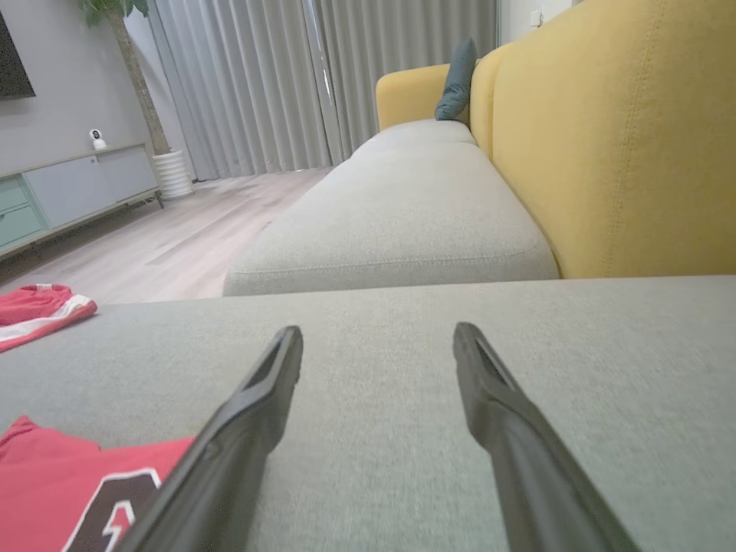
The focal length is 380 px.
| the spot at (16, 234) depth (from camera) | 78.1 in |
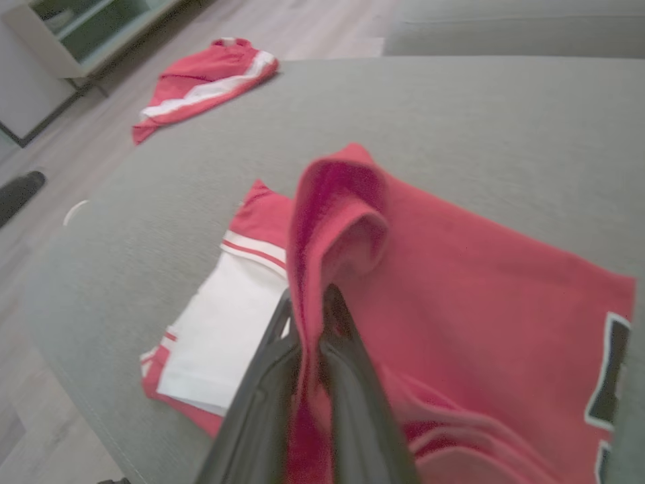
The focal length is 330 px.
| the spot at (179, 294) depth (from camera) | 10.8 in |
